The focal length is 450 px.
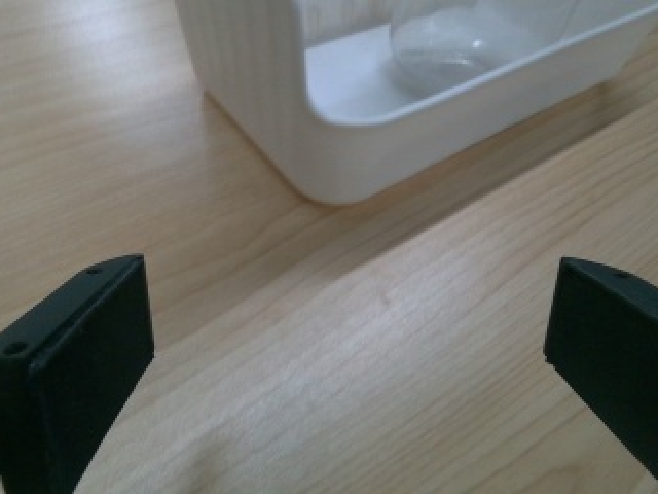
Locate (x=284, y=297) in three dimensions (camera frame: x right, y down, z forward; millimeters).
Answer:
(-16, 18, 164)

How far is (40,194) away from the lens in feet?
0.612

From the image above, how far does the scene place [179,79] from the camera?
242mm

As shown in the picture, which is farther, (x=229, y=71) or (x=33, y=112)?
(x=33, y=112)

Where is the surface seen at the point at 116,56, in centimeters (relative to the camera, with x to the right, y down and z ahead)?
(-12.4, -11.1, 25.3)

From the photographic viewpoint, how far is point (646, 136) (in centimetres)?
23.6

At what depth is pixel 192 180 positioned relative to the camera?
19.7cm

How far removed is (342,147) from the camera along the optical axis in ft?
0.489

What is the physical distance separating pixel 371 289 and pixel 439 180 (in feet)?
0.225

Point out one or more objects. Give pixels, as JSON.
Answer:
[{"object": "clear jar", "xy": [469, 42]}]

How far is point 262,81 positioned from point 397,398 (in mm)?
119

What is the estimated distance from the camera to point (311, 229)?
184 mm

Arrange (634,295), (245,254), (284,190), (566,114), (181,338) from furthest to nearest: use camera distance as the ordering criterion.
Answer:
(566,114) → (284,190) → (245,254) → (181,338) → (634,295)

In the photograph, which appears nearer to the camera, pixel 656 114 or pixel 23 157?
pixel 23 157

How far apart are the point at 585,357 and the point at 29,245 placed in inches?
7.40

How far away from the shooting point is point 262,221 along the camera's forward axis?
0.605 ft

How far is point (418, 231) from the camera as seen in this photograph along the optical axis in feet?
0.611

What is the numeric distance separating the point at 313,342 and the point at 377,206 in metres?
0.068
